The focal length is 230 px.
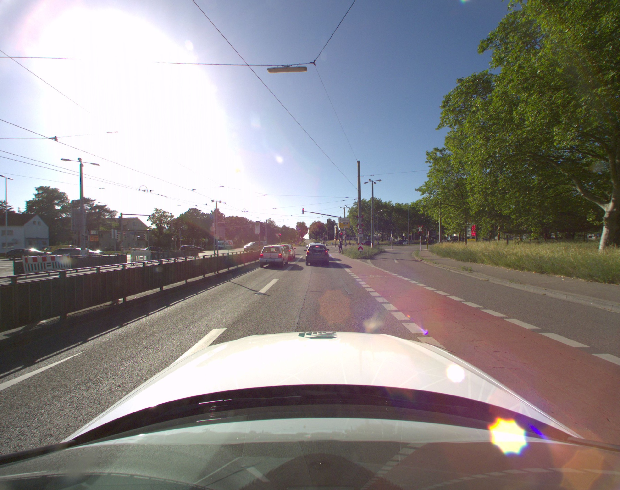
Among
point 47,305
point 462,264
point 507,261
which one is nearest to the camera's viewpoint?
point 47,305

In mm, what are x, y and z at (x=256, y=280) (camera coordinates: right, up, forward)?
(-2461, -1552, 9854)

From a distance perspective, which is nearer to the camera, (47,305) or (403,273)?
(47,305)

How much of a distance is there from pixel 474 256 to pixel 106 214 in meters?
95.5

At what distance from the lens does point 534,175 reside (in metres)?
22.7

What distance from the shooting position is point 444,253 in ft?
67.8

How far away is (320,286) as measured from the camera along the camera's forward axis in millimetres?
8312

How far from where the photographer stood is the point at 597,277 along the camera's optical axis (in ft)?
24.9

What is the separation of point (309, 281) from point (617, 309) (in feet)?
26.4

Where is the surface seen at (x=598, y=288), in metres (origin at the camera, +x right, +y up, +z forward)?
(8.10, -1.27, 6.61)

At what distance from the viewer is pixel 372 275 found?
1091cm

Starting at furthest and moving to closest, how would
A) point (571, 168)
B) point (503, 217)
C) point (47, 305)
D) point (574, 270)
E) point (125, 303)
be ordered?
point (503, 217), point (571, 168), point (574, 270), point (125, 303), point (47, 305)

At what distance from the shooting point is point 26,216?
54.9 meters

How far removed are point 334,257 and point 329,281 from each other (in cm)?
1583

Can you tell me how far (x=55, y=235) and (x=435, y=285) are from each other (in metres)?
99.4

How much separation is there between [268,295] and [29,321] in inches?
181

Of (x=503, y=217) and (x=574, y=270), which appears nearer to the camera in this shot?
(x=574, y=270)

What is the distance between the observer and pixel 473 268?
12.5 meters

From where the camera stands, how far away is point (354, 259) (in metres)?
21.5

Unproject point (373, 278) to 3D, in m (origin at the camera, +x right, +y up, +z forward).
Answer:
(2.55, -1.49, 9.96)

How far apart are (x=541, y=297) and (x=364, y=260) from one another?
13.7 m

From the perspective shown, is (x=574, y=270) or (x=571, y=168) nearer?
(x=574, y=270)

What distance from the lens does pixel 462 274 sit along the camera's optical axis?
36.4ft
